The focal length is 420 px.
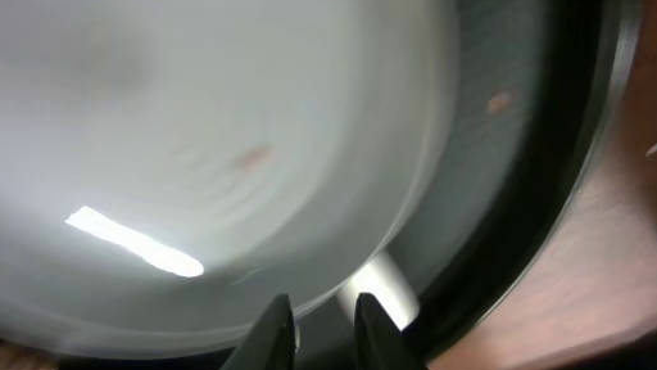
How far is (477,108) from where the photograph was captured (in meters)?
0.165

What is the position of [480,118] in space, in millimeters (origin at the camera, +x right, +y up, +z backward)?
(61, 27, -167)

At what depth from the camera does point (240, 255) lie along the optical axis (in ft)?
0.601

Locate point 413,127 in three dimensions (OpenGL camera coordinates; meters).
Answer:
(0.034, 0.023, -0.165)

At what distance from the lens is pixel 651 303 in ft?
0.859

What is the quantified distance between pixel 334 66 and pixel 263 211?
66 mm

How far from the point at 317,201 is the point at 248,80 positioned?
58 millimetres

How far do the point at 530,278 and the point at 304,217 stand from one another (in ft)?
0.453

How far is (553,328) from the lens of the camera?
260mm

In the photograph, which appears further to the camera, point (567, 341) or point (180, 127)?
point (567, 341)

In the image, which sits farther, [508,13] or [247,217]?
[247,217]

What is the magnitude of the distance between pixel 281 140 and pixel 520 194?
0.113 m

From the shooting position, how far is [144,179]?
0.157 meters

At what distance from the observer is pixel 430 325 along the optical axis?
0.732 feet

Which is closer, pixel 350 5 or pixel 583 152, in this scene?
pixel 350 5

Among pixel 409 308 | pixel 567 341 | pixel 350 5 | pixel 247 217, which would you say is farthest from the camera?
pixel 567 341

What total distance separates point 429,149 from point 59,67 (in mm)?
136

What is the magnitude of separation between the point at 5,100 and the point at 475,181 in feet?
0.590

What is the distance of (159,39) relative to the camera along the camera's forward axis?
0.131m

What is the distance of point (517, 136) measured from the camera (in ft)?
0.575

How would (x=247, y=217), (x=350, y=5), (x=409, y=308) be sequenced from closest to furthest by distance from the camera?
1. (x=350, y=5)
2. (x=247, y=217)
3. (x=409, y=308)

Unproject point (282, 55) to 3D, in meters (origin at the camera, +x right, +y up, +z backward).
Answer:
(-0.016, 0.044, -0.141)

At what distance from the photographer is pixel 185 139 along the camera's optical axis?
151 mm
